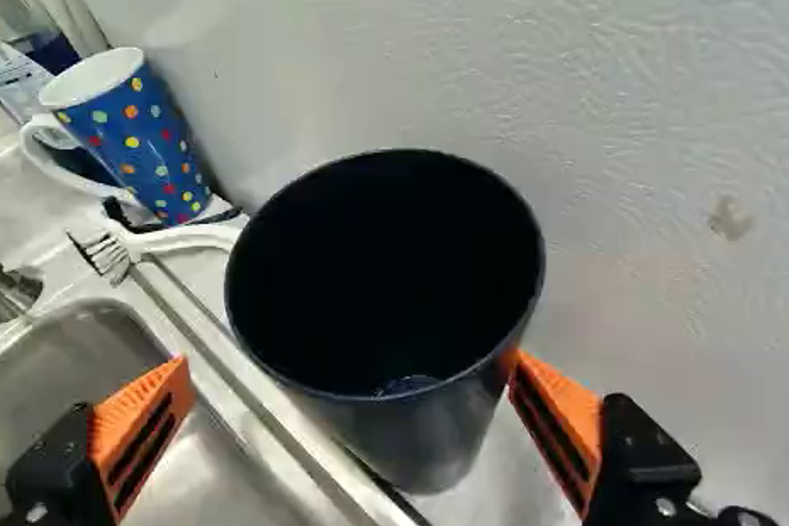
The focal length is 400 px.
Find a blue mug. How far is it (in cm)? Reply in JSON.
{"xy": [106, 100], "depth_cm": 29.9}
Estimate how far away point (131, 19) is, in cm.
30.7
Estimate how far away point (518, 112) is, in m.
0.124
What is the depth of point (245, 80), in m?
0.241
